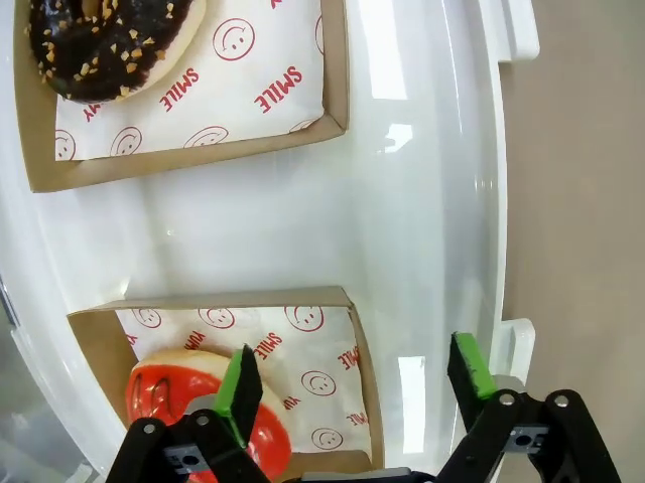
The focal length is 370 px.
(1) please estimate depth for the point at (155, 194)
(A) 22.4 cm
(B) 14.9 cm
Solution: B
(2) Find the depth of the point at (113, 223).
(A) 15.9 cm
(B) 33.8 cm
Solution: A
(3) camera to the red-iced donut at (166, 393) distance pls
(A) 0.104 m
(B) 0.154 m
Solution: B
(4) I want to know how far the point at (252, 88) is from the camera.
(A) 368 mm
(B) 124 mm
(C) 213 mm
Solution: B
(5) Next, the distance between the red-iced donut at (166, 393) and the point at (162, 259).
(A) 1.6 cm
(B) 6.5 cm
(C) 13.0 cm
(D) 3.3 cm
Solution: B
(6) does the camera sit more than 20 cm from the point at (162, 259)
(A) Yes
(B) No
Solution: B
